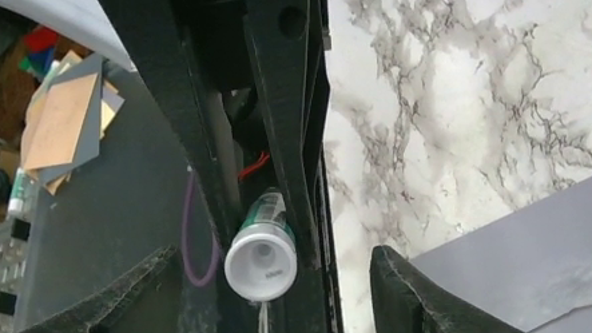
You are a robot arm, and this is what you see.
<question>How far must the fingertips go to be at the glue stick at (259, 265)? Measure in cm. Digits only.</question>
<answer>0.7</answer>
